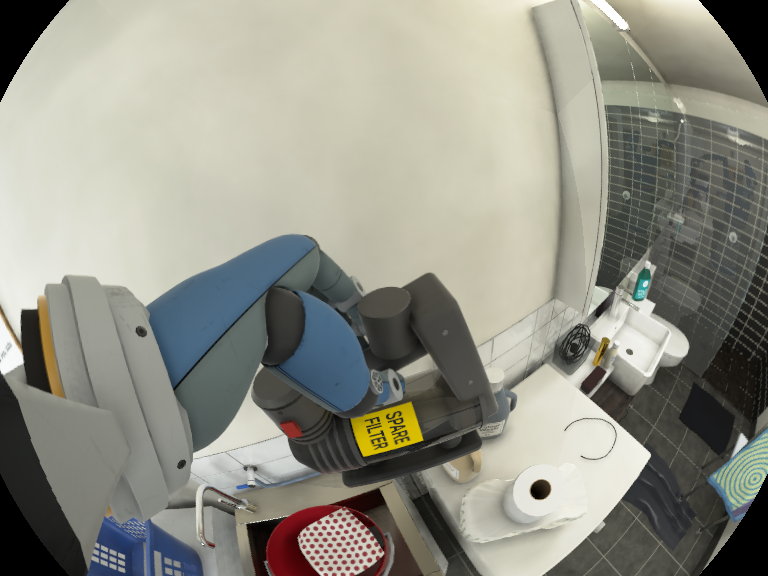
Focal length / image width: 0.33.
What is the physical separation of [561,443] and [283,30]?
1150 mm

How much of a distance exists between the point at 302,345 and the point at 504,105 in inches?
22.37

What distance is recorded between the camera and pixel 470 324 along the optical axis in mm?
606

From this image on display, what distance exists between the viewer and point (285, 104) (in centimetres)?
28.1

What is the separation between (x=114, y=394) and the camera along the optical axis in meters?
0.032

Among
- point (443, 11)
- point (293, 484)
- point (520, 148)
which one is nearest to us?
point (443, 11)

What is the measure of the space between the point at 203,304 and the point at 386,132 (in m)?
0.378

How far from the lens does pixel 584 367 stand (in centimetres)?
79.1

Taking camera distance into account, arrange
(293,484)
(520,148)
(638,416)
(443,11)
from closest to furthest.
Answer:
(443,11)
(520,148)
(293,484)
(638,416)

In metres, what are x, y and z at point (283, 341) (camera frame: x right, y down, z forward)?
(-0.044, 0.023, 0.105)

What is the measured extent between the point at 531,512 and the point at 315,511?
55.4 centimetres

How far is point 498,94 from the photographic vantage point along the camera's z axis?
1.246 ft

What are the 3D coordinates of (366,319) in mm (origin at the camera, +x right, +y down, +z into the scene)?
(-14, 26, 211)

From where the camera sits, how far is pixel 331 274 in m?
0.211

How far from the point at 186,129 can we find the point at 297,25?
224 mm

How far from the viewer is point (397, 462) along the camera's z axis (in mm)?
346

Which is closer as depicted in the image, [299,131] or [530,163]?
[299,131]

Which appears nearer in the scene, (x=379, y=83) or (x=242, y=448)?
(x=379, y=83)

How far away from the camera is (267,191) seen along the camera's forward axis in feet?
1.072

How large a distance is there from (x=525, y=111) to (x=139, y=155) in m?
0.728

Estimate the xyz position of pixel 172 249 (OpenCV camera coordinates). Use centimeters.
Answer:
(-32.3, -5.9, 29.7)

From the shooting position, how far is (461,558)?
756mm

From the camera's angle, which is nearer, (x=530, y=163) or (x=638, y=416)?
(x=530, y=163)
